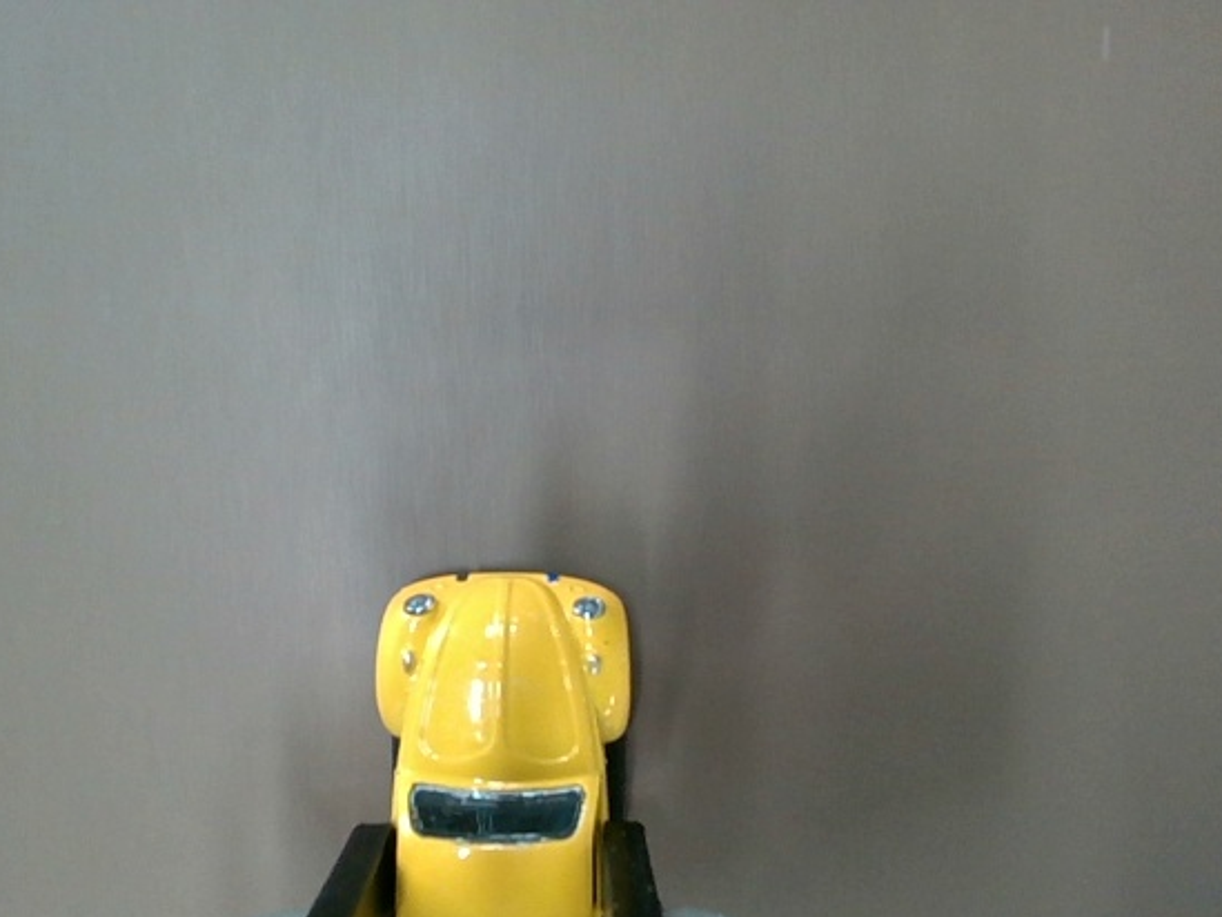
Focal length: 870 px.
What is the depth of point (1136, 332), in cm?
16.6
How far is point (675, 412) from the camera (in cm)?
16.9
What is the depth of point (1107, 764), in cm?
17.3
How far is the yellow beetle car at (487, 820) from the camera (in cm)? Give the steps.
True span: about 3.7 cm
Edge pixels: (392, 820), (604, 820)
Span in the image = 604 - 392 = 212 px
Distance = focal length * true span / span in the image = 870 * 3.7 / 212 = 15.2 cm
